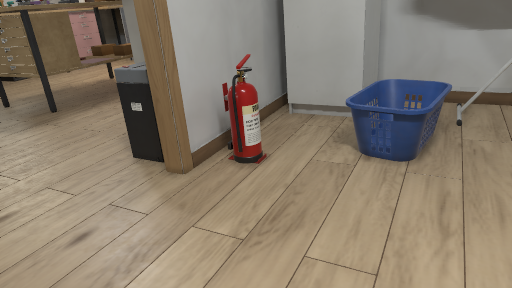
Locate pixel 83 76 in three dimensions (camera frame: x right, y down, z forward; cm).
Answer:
(-230.9, -90.3, 475.0)

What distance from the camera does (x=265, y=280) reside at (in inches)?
40.31

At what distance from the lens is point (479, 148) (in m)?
1.722

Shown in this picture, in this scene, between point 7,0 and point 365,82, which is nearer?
point 365,82

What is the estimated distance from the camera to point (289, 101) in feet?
7.967

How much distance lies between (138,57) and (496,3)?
2.189 meters

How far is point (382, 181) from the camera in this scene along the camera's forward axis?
59.07 inches

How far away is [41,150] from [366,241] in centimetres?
200.0

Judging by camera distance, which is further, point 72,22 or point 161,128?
point 72,22

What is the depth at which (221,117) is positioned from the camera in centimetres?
196.2

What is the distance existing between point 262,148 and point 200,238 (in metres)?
0.802

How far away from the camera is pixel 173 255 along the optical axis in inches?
45.68

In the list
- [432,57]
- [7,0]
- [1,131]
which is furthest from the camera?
[7,0]

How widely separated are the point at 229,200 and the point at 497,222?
95.5 cm

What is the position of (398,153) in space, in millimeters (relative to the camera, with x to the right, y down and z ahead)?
(656, 44, 1635)

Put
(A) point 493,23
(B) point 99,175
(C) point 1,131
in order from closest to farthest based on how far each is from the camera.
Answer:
(B) point 99,175 → (A) point 493,23 → (C) point 1,131

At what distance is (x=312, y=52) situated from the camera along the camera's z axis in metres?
2.229

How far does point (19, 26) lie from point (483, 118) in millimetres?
3399

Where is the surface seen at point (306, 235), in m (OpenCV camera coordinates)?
(0.171, 0.310, 1.202)

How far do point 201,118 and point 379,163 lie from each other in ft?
2.929

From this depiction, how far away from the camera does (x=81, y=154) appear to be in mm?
2075

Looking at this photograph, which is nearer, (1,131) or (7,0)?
(1,131)

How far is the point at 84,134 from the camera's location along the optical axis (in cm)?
242.1
